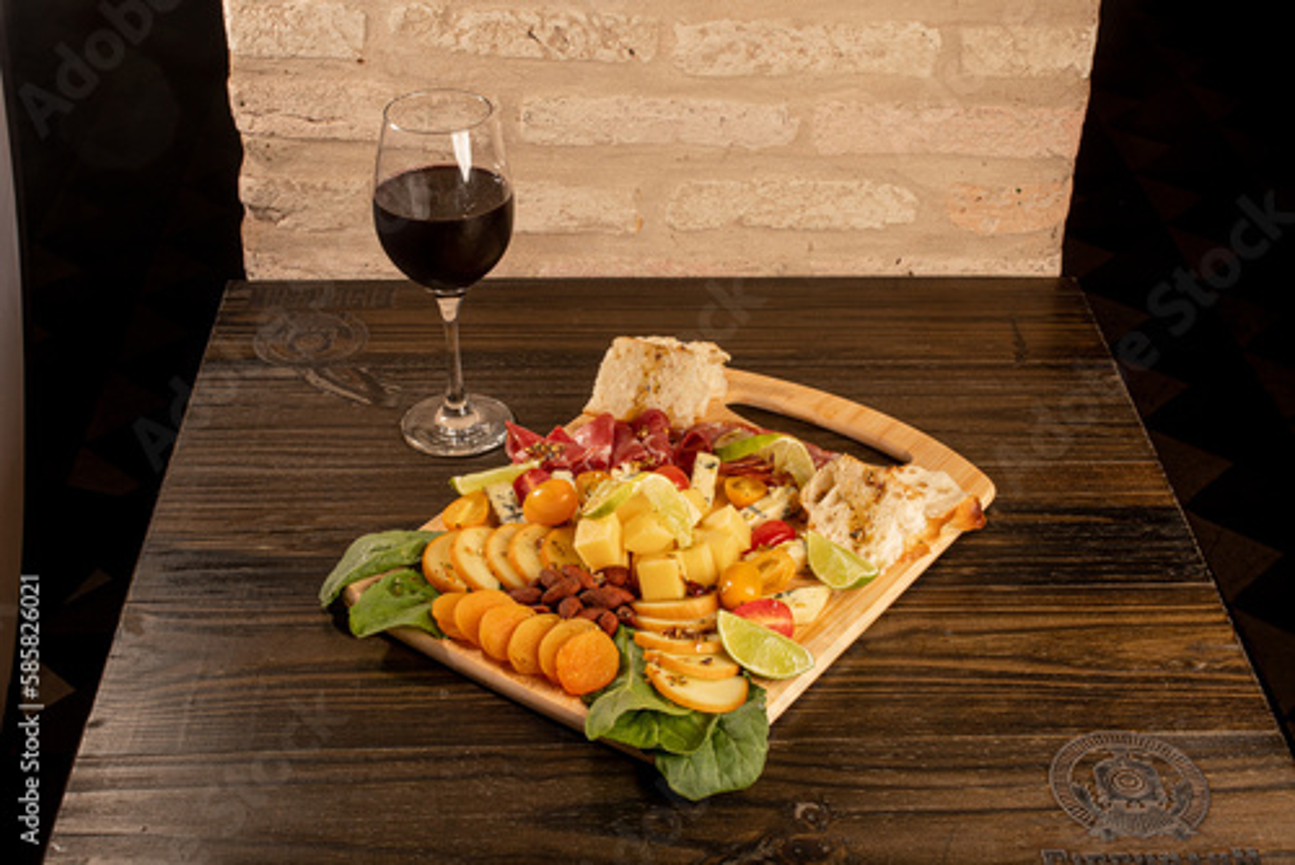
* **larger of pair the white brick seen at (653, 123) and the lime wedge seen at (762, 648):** white brick
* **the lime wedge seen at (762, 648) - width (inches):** 1
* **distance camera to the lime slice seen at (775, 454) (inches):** 45
